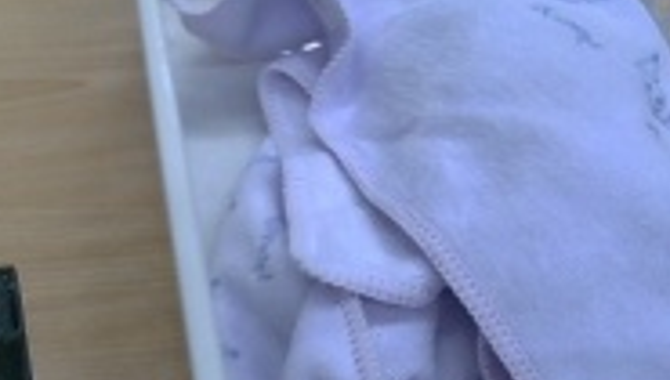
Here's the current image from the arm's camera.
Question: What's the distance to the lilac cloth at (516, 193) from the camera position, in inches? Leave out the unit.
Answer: 8.3

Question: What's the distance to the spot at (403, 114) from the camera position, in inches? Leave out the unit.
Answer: 9.6

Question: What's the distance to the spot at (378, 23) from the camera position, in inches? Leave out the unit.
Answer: 10.8

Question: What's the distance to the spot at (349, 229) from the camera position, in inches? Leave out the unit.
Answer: 8.7

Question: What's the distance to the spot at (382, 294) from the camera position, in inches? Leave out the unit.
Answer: 8.0

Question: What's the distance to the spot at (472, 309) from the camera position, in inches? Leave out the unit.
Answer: 7.7

